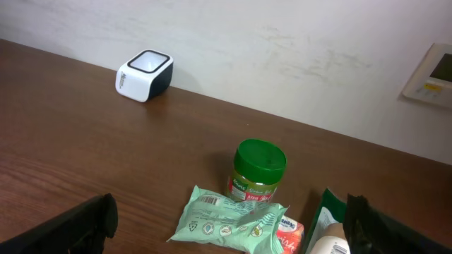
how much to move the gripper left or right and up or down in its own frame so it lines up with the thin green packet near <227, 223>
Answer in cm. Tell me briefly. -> You'd move 0.3 cm to the right and 12.5 cm down.
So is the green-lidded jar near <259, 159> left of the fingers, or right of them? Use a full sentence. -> The side of the gripper that the green-lidded jar near <259, 159> is on is the right.
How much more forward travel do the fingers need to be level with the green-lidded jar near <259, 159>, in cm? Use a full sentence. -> The gripper's remaining advance to be level with the green-lidded jar near <259, 159> is 16.8 cm.
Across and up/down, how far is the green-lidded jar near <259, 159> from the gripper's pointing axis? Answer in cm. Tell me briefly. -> It's 4.2 cm to the right and 8.2 cm down.
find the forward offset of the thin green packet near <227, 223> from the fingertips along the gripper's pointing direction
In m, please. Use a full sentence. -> Moving straight along its axis, the tool tip reaches the level of the thin green packet near <227, 223> after 0.107 m.
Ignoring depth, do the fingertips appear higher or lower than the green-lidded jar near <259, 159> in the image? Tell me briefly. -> In the image, the fingertips appear lower than the green-lidded jar near <259, 159>.
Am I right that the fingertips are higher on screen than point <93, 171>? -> No.
